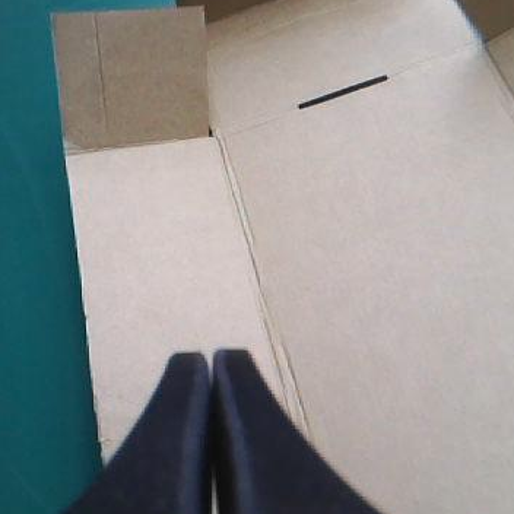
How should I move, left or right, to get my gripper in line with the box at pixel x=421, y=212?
My answer: right.
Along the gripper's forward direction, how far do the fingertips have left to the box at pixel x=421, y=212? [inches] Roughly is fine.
Close to 11 in.
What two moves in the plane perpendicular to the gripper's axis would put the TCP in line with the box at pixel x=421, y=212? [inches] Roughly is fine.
It's 5 in to the right and 3 in down.
